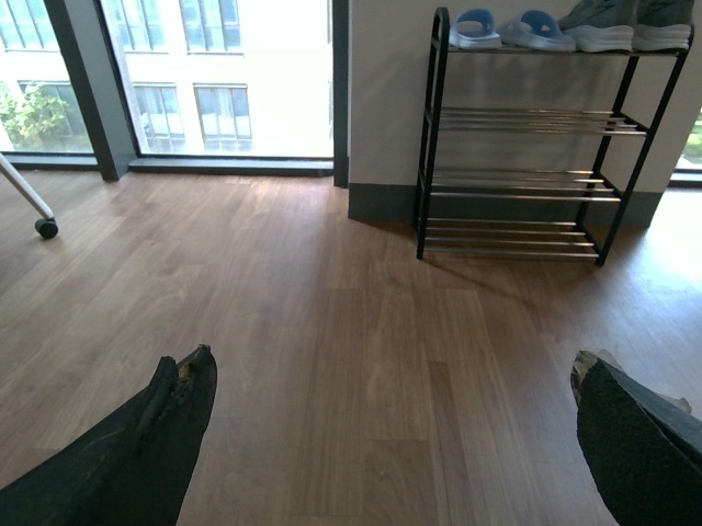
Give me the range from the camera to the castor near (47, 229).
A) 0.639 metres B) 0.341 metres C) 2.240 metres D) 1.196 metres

D)

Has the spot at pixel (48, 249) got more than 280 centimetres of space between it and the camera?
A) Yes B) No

B)

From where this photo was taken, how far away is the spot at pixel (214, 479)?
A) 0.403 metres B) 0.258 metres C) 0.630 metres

C)

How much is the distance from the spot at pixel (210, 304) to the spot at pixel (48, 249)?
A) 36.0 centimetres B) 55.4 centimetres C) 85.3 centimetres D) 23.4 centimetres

B)

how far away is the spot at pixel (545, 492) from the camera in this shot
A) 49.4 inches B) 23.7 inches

B)

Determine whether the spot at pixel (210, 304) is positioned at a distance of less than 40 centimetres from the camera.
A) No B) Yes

A)

